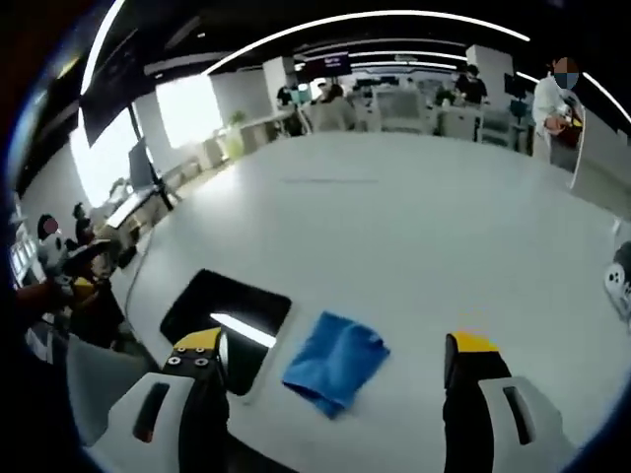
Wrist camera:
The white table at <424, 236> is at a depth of 336mm.
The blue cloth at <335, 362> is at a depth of 190mm.
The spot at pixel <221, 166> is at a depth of 3883mm.
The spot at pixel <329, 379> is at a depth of 170mm.
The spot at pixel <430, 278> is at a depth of 270mm.
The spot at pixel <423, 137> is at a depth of 842mm.
